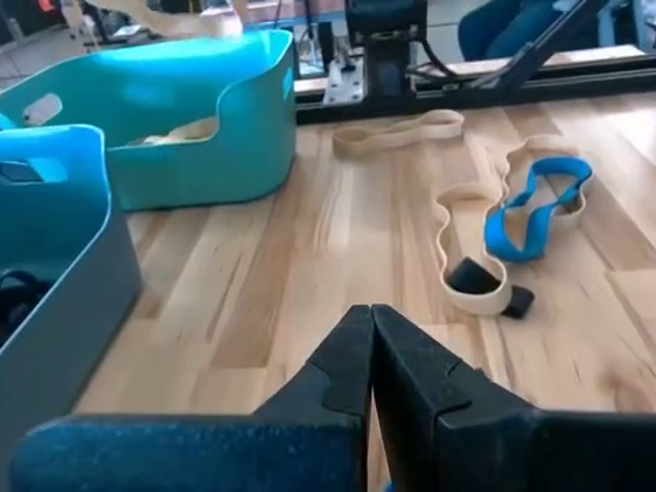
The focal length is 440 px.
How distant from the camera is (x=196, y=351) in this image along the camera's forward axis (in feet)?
0.95

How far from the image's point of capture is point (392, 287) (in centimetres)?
31.3

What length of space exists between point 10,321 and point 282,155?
256mm

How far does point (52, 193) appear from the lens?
34.4cm

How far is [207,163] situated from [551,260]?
0.29 meters

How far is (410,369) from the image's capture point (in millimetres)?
71

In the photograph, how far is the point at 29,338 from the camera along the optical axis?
0.22m

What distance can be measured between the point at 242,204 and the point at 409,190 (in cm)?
16.0

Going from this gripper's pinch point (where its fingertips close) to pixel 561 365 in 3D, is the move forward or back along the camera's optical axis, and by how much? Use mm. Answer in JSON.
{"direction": "forward", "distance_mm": 134}

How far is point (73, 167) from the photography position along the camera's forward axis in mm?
330

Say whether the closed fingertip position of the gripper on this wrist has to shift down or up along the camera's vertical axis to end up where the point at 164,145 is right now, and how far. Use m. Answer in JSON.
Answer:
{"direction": "up", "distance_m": 0.106}

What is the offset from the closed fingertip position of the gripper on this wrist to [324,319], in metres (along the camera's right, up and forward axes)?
(-0.014, -0.029, 0.188)

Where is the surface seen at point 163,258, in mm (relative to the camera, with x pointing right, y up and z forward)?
(-140, -11, 379)

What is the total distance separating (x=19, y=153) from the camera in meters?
0.33

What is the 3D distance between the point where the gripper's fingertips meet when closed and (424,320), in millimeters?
184

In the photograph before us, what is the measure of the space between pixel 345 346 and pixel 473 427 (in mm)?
33

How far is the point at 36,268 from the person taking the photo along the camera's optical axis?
376 mm

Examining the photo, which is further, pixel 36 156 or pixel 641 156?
pixel 641 156

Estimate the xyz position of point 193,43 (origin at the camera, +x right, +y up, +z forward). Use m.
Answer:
(-0.151, 0.228, 0.498)

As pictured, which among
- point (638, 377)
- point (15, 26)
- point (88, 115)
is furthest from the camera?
point (15, 26)

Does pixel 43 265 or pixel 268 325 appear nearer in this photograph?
pixel 268 325

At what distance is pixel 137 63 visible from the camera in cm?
51.9

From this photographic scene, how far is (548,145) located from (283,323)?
30.9 centimetres

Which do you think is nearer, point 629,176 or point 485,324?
point 485,324

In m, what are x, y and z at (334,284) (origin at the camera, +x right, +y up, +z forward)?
(0.005, -0.029, 0.324)

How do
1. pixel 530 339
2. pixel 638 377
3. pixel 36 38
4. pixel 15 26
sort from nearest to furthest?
pixel 638 377 < pixel 530 339 < pixel 15 26 < pixel 36 38

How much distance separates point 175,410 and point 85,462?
244 mm
